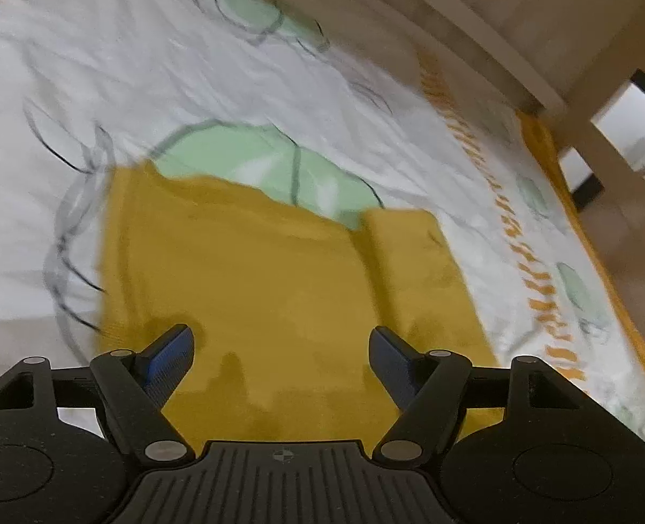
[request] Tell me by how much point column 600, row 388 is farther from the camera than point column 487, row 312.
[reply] around 0.081 m
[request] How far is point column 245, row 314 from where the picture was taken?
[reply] around 0.245 m
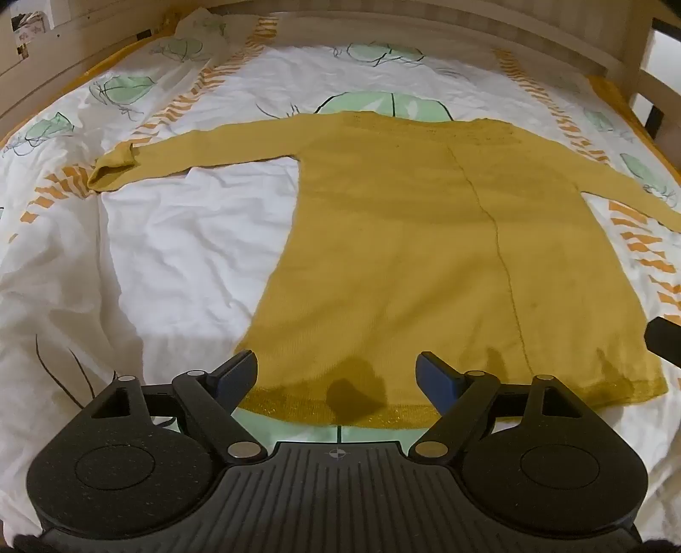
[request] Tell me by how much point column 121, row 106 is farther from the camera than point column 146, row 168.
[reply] around 0.152 m
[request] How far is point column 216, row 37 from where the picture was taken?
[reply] around 0.754 m
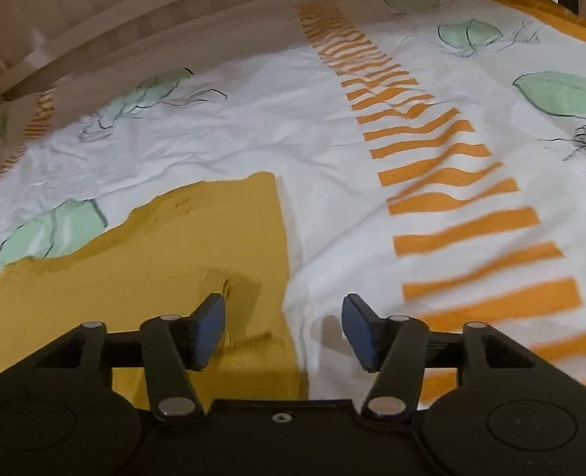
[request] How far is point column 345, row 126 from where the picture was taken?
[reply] around 0.333 m
